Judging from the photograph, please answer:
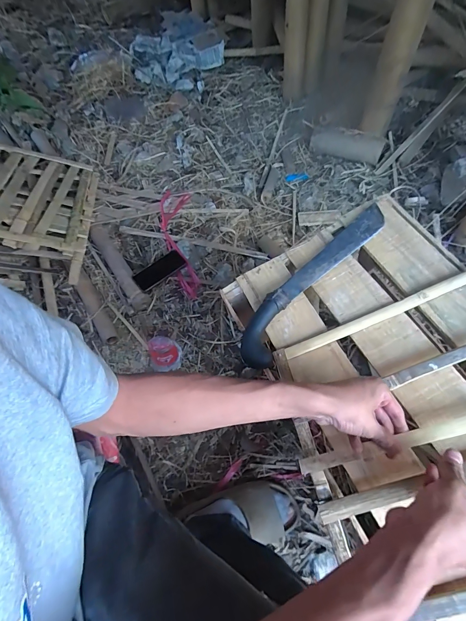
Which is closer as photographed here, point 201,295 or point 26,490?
point 26,490

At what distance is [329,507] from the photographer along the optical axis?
397 millimetres

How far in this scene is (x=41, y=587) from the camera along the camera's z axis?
0.255 m

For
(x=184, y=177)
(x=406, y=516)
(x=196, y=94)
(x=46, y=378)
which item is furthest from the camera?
(x=196, y=94)

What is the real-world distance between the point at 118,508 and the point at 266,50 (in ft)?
5.778

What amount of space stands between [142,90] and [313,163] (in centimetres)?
89.1

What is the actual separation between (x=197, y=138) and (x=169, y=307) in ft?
2.535

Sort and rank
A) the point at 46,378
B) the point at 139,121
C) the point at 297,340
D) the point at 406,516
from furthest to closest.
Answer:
the point at 139,121 → the point at 297,340 → the point at 406,516 → the point at 46,378

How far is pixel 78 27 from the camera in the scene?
63.33 inches

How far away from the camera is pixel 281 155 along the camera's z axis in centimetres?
120.1

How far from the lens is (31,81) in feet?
4.683

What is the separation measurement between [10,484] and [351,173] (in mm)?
1225

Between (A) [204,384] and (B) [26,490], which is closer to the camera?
(B) [26,490]

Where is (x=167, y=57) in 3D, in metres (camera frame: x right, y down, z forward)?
(-0.312, -1.202, 1.478)

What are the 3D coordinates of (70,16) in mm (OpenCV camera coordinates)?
(-843, -1529, 1615)

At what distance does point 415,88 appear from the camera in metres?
1.154

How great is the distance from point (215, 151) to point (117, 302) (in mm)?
730

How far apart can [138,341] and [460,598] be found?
31.39 inches

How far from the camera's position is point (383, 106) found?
41.77 inches

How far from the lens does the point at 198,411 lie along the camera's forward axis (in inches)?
14.27

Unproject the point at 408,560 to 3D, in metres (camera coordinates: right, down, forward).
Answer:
(0.141, 0.201, 0.251)

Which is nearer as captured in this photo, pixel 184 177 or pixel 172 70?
pixel 184 177

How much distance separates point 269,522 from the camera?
25.23 inches
